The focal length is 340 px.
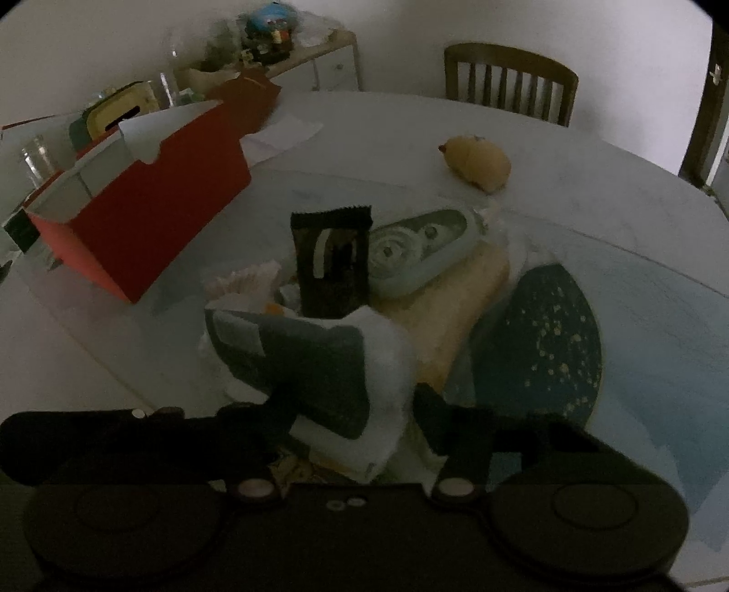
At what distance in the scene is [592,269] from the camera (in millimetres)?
225

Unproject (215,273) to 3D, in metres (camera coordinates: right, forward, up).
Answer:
(-0.118, 0.269, 0.030)

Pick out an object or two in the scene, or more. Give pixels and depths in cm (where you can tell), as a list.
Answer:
- red box (151, 214): 25.0 cm
- black sachet (331, 264)
- dark speckled mat (547, 337): 19.6 cm
- pale blue tape dispenser (424, 255): 17.8 cm
- yellow plush (479, 164): 27.6 cm
- wooden chair (515, 60): 71.9 cm

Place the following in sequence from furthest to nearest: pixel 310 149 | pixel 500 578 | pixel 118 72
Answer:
pixel 118 72, pixel 310 149, pixel 500 578

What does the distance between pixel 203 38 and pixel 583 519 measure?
1.093 metres

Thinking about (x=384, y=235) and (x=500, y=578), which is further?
(x=384, y=235)

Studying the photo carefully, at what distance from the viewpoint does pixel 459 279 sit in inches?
7.05

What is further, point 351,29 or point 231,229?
point 351,29

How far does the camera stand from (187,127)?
0.251 metres

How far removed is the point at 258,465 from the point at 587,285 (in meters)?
0.257

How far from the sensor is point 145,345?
233 millimetres

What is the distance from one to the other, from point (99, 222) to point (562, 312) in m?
0.354

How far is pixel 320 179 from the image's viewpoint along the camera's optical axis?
0.336 metres

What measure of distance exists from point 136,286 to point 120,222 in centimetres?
6.2

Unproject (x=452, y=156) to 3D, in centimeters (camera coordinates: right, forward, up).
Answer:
(9.4, 29.6, 14.9)

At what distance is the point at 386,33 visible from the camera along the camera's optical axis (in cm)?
84.0

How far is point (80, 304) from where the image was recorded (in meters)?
0.277

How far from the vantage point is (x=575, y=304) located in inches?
8.20
